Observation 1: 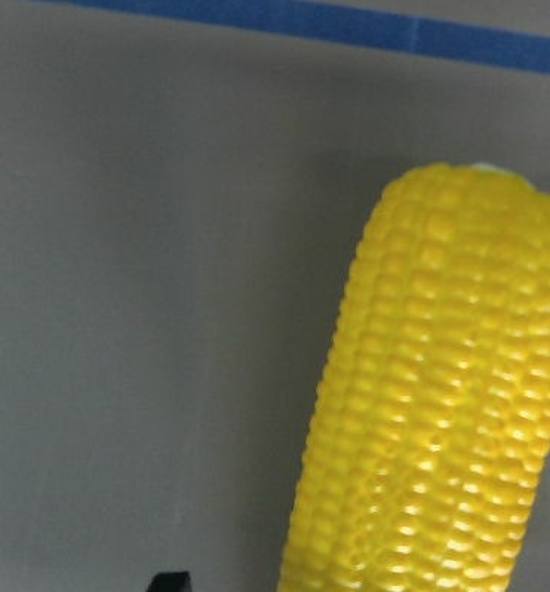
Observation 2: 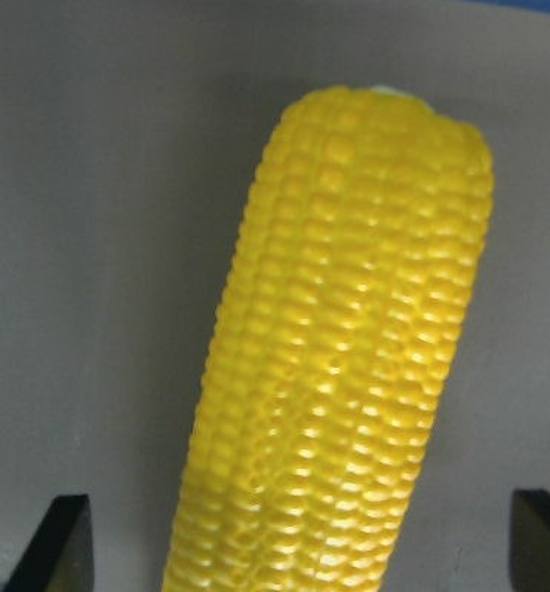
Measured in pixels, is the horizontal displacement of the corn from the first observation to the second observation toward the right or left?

left

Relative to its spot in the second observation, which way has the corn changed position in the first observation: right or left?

right

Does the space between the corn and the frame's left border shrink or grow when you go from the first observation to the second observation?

shrink

